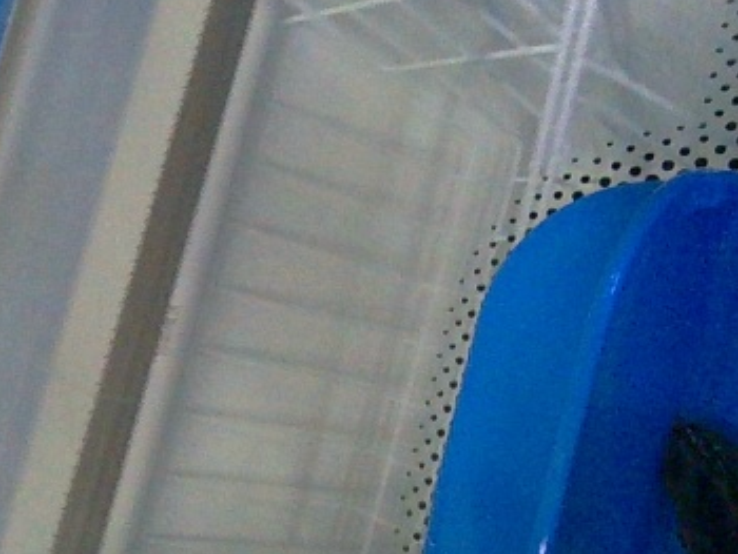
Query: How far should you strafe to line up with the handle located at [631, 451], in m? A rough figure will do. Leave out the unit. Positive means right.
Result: +0.03
